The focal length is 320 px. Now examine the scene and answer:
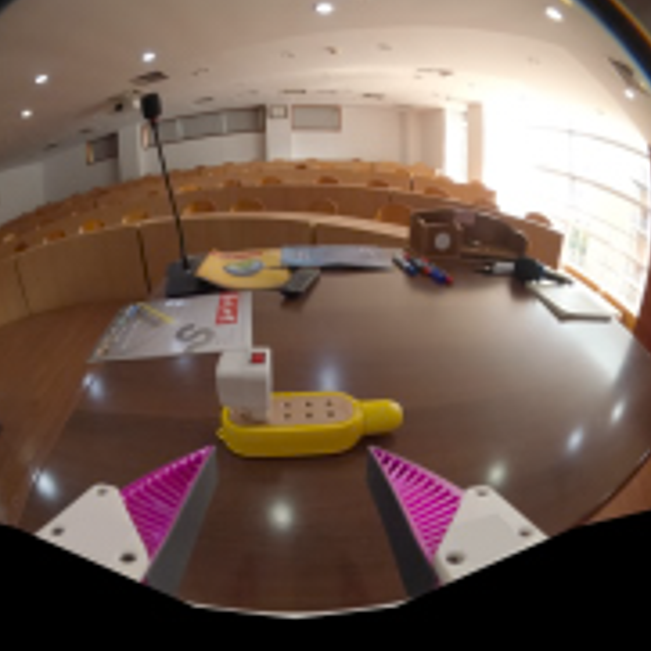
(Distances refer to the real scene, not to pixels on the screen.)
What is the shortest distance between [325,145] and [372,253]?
21.860ft

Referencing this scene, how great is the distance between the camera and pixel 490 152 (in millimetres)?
4595

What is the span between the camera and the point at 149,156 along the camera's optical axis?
563.3cm

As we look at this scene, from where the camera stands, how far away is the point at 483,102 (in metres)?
3.853

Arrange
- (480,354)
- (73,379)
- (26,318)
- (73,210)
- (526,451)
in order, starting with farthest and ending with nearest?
1. (73,210)
2. (26,318)
3. (73,379)
4. (480,354)
5. (526,451)

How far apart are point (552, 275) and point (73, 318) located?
140.95 inches

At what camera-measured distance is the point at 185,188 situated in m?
4.121

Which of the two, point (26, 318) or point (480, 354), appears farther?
point (26, 318)

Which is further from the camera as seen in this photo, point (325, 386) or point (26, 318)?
point (26, 318)

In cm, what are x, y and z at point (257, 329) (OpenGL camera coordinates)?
(-11.1, -0.5, -50.6)

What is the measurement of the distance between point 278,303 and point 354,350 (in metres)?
0.200

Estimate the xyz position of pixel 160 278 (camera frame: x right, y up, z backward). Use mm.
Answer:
(-1570, 461, -2698)

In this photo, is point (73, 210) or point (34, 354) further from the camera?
point (73, 210)

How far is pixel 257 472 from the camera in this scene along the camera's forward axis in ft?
0.885

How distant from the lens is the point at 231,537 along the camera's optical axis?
0.680ft

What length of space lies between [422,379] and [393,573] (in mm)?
259

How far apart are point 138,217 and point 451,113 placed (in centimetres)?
624.5

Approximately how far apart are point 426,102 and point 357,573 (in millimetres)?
7012

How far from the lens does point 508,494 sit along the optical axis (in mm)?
236

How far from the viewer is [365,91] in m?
4.509

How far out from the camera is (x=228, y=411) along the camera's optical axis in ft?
0.949

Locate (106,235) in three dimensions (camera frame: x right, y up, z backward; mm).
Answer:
(-2047, 878, -2357)

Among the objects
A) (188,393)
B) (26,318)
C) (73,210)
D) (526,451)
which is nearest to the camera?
(526,451)
